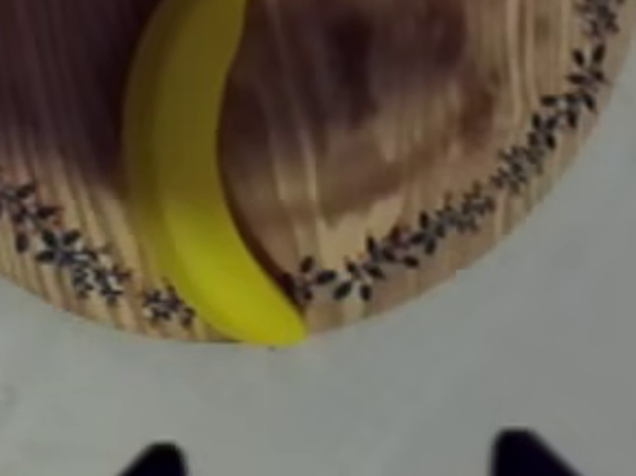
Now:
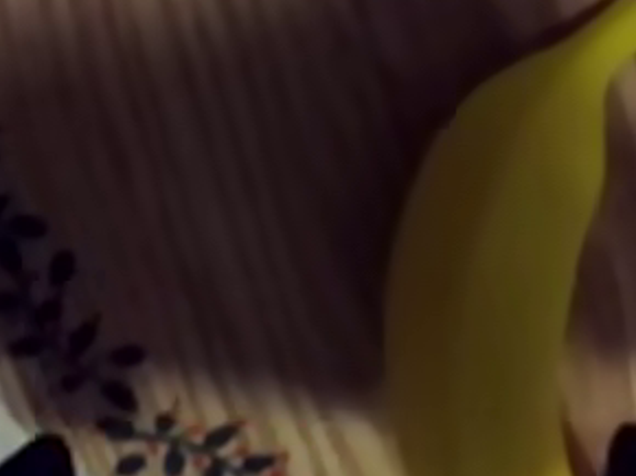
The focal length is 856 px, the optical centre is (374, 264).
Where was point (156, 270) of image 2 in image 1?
out of view
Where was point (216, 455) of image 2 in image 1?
[21, 204]
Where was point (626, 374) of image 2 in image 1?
[273, 176]
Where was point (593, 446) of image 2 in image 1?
[252, 222]
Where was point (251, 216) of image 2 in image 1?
[53, 55]
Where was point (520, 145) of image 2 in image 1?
[196, 12]
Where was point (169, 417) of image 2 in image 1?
out of view
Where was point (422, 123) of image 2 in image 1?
[150, 9]
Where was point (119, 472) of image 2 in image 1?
out of view
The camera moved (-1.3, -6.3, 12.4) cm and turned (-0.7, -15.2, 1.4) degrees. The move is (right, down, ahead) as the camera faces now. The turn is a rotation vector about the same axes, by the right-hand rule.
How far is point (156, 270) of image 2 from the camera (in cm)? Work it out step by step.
In image 1: out of view, so can't triangulate
Depth ~ 15.9 cm
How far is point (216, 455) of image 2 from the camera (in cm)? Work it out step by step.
In image 1: (21, 204)
Lens distortion: too large to triangulate
Depth ~ 17.6 cm
